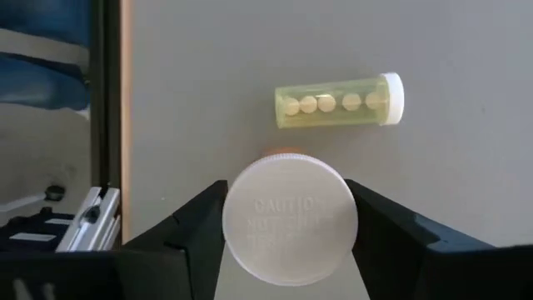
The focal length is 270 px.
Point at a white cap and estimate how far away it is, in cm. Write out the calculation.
Location: (396, 98)
Edges: (392, 72), (393, 124)
Size in the image = sqrt((393 - 392)^2 + (124 - 72)^2) = 52 px
True size ≈ 2.6 cm
Distance = focal length * true size / size in the image = 270 * 2.6 / 52 = 13.5 cm
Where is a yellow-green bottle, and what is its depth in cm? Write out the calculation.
Location: (363, 101)
Edges: (276, 102), (403, 98)
Size in the image = sqrt((403 - 276)^2 + (102 - 98)^2) = 127 px
True size ≈ 6.1 cm
Distance = focal length * true size / size in the image = 270 * 6.1 / 127 = 13.0 cm
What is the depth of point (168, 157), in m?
0.17
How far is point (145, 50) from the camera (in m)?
0.16
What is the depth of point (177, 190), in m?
0.17
